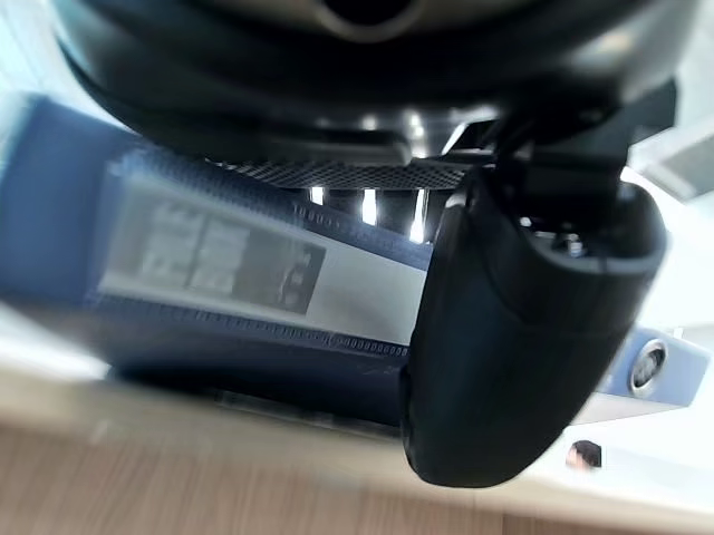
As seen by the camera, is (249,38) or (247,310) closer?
(249,38)

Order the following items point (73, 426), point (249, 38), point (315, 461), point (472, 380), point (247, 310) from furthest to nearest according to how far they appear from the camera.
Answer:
point (315, 461), point (73, 426), point (247, 310), point (472, 380), point (249, 38)

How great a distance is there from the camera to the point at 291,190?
0.275 ft

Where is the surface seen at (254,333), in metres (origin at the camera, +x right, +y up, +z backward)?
(-0.030, -0.013, -0.086)

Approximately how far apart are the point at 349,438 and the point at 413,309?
0.279 ft

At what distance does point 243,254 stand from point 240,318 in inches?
0.63

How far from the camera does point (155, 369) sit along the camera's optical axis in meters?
0.112

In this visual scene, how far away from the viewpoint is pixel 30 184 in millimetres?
69

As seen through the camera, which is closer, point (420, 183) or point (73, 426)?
point (420, 183)

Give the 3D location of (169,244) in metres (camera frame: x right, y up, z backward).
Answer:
(-0.046, 0.009, -0.076)

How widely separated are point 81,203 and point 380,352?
80 mm

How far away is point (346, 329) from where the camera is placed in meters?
0.094

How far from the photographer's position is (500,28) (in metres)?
0.039

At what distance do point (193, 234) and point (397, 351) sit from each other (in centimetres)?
6.3

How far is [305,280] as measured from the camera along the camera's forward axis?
0.088 metres

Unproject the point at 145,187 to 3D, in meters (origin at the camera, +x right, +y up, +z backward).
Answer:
(-0.049, 0.021, -0.073)

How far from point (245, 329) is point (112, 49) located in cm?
6.0

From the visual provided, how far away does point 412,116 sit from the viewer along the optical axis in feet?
0.155

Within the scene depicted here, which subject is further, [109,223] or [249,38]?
[109,223]

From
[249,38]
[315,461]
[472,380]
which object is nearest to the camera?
[249,38]

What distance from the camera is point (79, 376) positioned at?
12.1cm

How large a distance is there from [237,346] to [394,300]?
0.045m

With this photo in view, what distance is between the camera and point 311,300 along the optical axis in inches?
3.53
